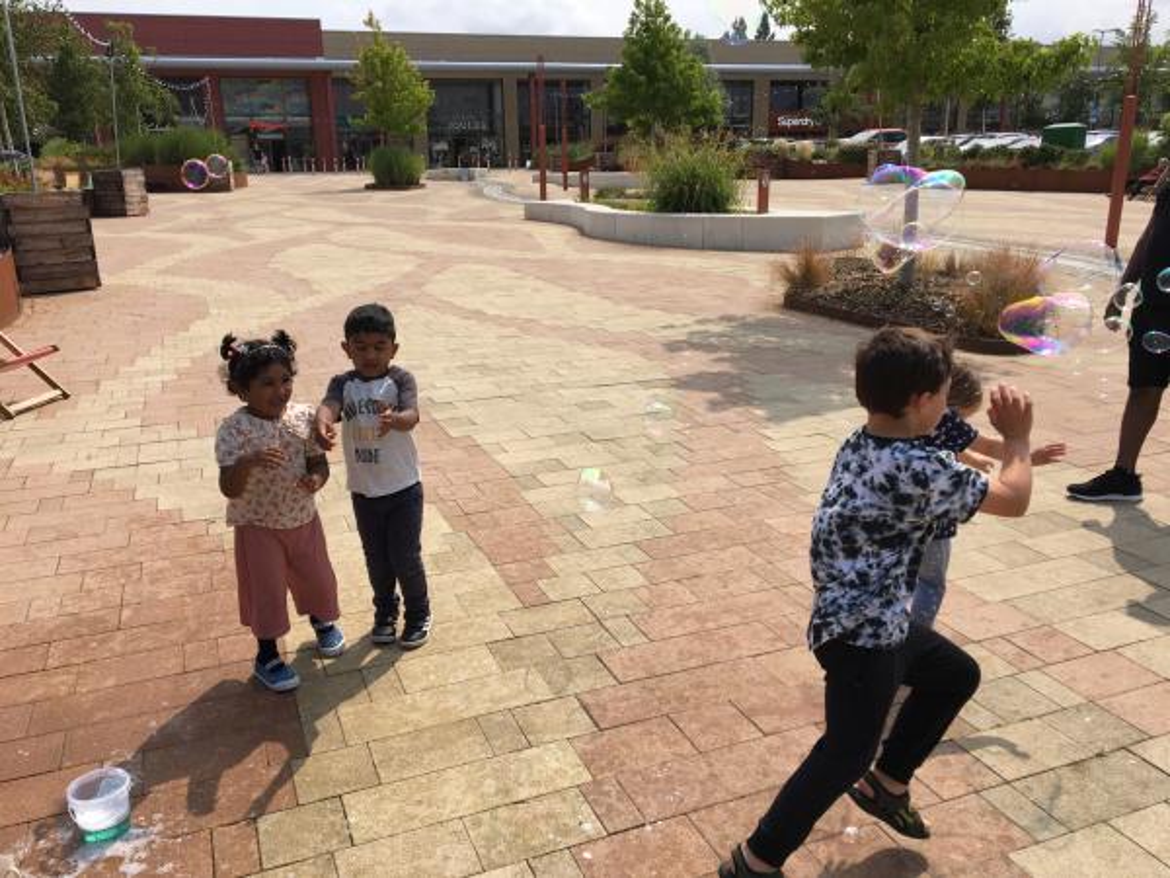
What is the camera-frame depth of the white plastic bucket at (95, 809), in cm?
293.2
